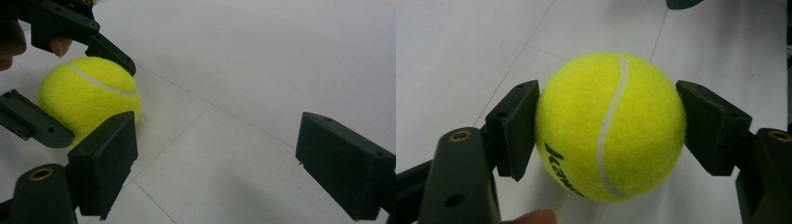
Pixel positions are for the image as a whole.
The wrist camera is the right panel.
Operator: What's the length of the vector from the tennis ball at pixel x=608, y=126 to the surface at x=707, y=58?
Robot: 5.5 inches
Operator: Is the tennis ball at pixel x=608, y=126 out past 6.1 inches from the camera?
Robot: No
Operator: What depth would a depth sensor at the camera report for the surface at x=707, y=58?
Robot: 6.6 inches
